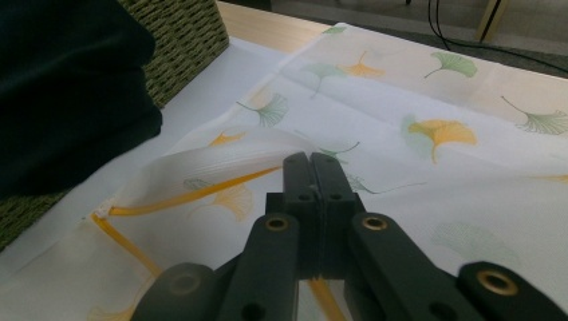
Pixel 253,229: less than 0.04 metres from camera?
No

does the camera sit more than 0.16 metres from pixel 145,221
Yes

Who is nearer to the camera, pixel 256,224 or pixel 319,56?
Pixel 256,224

Given 0.2 metres, is pixel 244,118 nearer the camera than that?
No

Please report the distance between the lens and pixel 164,119.
0.350 metres

